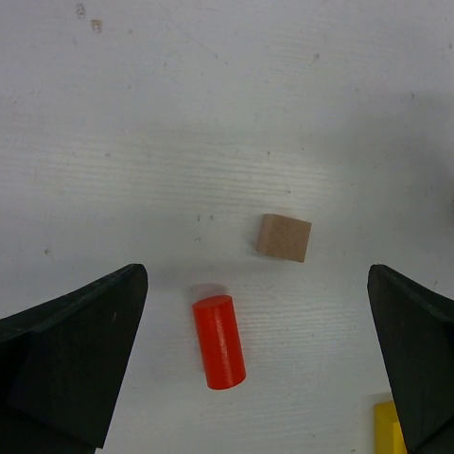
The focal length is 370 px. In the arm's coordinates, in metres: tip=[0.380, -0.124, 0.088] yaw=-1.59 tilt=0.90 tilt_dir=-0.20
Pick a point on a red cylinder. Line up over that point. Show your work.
Red cylinder: pixel (214, 312)
Where the gripper would land: (228, 273)
Error right in the picture ≈ -0.010 m
Error up in the picture ≈ -0.021 m
Picture right, in the arm's axes = (cos(yaw), sin(yaw)) = (cos(-1.59), sin(-1.59)) = (-0.019, -1.000)
Picture up, in the arm's axes = (-sin(yaw), cos(yaw)) = (1.000, -0.019)
Move = error right × picture right + error up × picture up = -0.010 × (-0.019, -1.000) + (-0.021) × (1.000, -0.019) = (-0.021, 0.010) m
New position = tip + move = (0.380, -0.124) + (-0.021, 0.010) = (0.359, -0.114) m
Distance to move = √((-0.021)² + 0.010²) = 0.023 m
Lined up before the move (within 0.02 m)? 0.023 ≥ 0.02, so no
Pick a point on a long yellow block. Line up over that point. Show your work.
Long yellow block: pixel (388, 432)
Where the gripper would land: (228, 273)
Error right in the picture ≈ 0.108 m
Error up in the picture ≈ -0.109 m
Picture right, in the arm's axes = (cos(yaw), sin(yaw)) = (cos(-1.59), sin(-1.59)) = (-0.019, -1.000)
Picture up, in the arm's axes = (-sin(yaw), cos(yaw)) = (1.000, -0.019)
Move = error right × picture right + error up × picture up = 0.108 × (-0.019, -1.000) + (-0.109) × (1.000, -0.019) = (-0.111, -0.106) m
New position = tip + move = (0.380, -0.124) + (-0.111, -0.106) = (0.269, -0.230) m
Distance to move = √((-0.111)² + (-0.106)²) = 0.153 m
Lined up before the move (within 0.02 m)? 0.153 ≥ 0.02, so no
